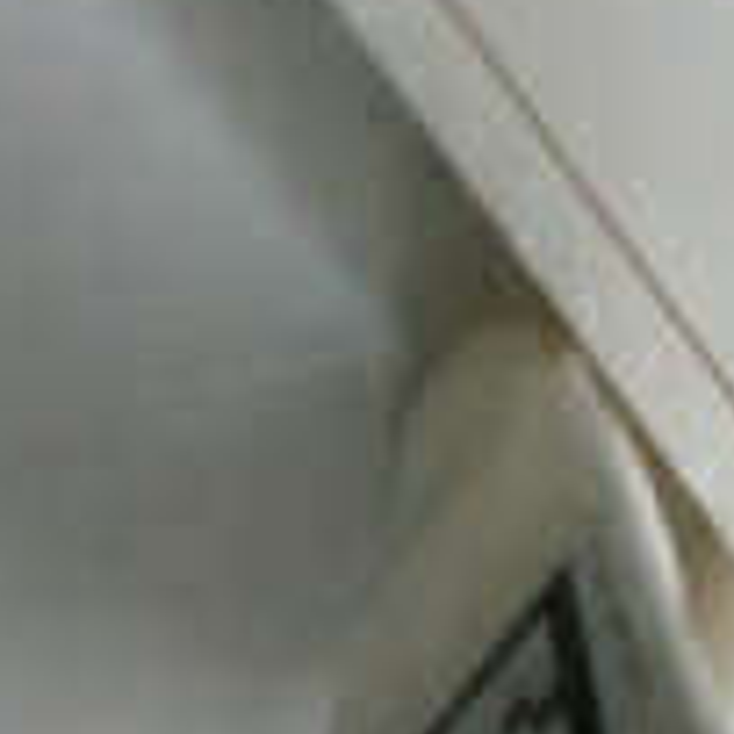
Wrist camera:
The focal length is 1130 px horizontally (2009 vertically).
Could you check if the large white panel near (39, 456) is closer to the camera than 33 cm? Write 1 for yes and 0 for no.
1
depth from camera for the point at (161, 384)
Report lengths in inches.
About 5.7 in.
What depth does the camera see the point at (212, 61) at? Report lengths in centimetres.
About 14.0 cm.
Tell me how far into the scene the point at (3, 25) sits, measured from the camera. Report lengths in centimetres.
About 14.1 cm.
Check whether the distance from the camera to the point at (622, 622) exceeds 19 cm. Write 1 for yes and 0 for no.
0
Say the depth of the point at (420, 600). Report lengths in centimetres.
About 11.1 cm.
